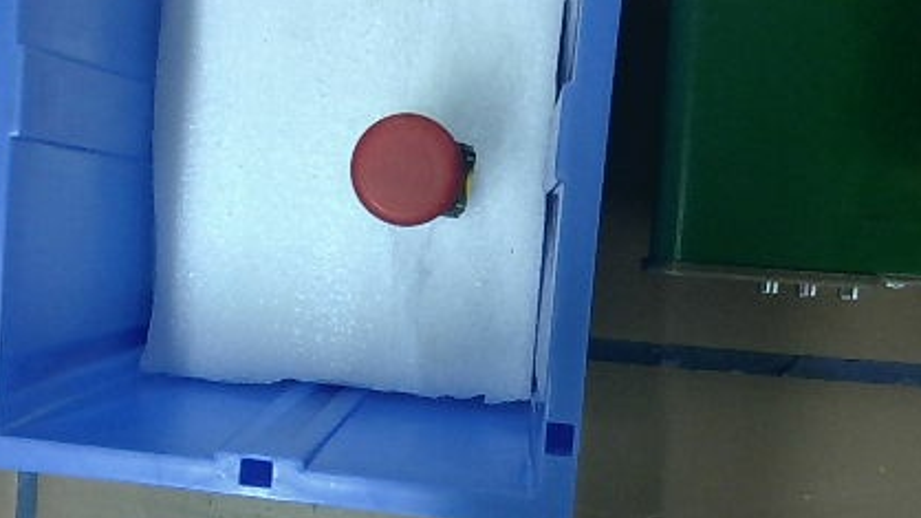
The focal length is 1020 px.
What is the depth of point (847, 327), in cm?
43.7
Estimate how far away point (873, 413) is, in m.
0.44
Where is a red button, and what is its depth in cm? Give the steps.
Pixel: (408, 162)
Endpoints: (383, 119), (433, 220)
Apparent span = sqrt((433 - 383)^2 + (220 - 119)^2) = 113 px
Physical span ≈ 3.8 cm
Distance = focal length * physical span / apparent span = 1020 * 3.8 / 113 = 34.3 cm
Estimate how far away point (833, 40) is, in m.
0.36
